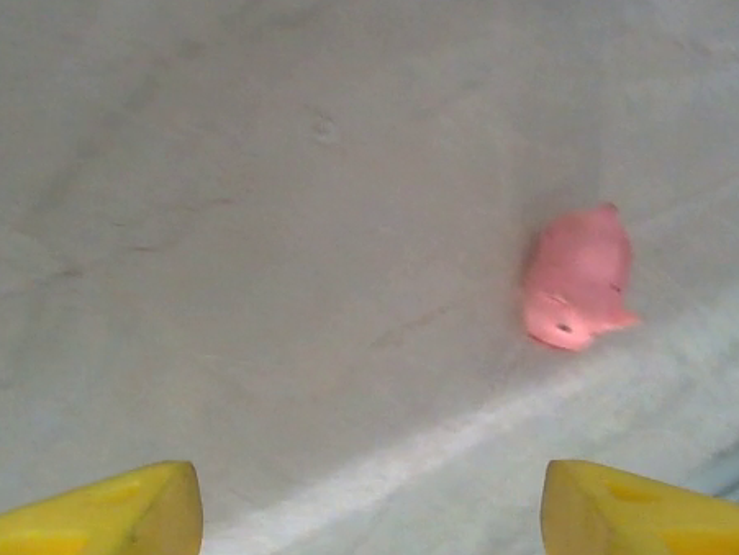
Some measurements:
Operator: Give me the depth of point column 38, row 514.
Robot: about 7.4cm
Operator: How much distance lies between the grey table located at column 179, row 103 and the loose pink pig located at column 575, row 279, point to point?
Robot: about 13.5cm
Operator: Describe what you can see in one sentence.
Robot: A small pink pig-like toy lies on a pale grey marbled surface crossed by a diagonal band of light, with two yellow gripper fingers showing at the bottom corners.
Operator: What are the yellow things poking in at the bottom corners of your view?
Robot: Your gripper's fingers
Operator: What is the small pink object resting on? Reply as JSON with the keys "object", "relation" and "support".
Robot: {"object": "small pink toy", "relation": "on", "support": "grey marbled surface"}
